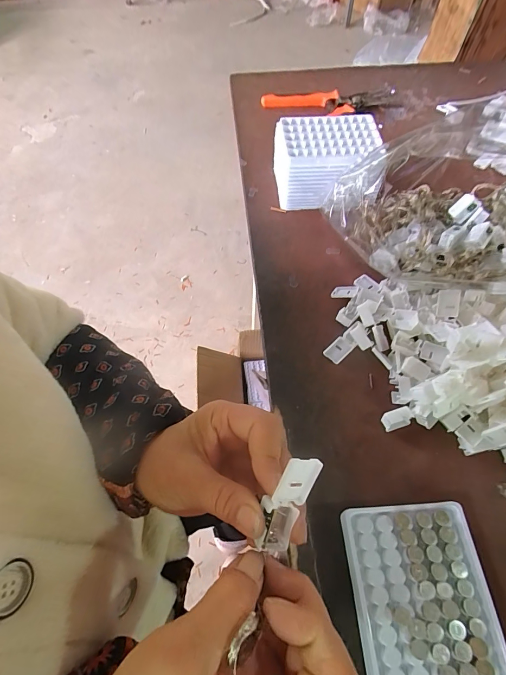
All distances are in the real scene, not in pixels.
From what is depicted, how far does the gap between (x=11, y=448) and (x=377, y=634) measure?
0.27 metres

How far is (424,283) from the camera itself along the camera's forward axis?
0.39m

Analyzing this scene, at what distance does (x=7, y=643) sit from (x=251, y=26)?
2.93 metres

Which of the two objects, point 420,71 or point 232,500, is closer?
point 232,500

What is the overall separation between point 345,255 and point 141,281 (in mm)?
1052

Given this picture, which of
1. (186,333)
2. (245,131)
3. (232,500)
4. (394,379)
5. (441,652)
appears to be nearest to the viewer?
(232,500)

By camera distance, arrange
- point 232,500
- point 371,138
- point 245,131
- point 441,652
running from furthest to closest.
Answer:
point 245,131
point 371,138
point 441,652
point 232,500

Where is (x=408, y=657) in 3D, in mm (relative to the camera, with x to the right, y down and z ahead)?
(108, 222, 222)

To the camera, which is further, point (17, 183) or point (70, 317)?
point (17, 183)

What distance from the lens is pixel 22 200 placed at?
5.126 ft

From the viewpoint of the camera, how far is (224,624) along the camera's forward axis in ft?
0.44

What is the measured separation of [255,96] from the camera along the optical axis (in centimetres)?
61.4

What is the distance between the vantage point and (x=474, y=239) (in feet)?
1.19

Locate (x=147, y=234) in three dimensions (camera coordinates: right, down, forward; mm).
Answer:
(-450, -436, 1474)

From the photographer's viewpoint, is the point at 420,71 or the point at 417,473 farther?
the point at 420,71

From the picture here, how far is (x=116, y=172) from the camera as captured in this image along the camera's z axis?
1692 mm

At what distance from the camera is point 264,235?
1.497ft

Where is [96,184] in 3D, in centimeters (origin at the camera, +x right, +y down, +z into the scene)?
(-74.5, -72.3, 165.4)

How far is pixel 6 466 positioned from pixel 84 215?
160.6 centimetres

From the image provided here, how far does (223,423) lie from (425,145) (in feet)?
2.11

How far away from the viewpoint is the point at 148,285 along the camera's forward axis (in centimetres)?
132.3

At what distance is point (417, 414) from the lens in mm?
318

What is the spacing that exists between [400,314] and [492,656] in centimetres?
28.0
